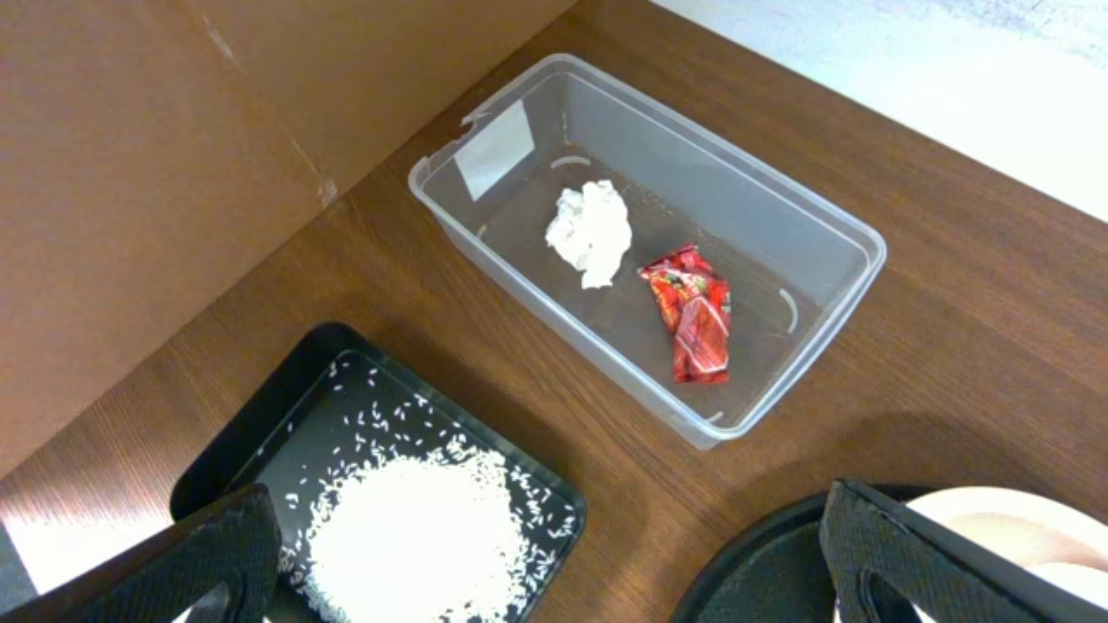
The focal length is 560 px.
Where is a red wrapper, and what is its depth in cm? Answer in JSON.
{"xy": [689, 288], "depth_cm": 45.0}
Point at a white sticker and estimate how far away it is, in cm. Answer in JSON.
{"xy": [502, 146], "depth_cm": 50.2}
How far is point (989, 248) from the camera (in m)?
0.480
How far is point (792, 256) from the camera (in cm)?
45.4
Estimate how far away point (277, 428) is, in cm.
46.3
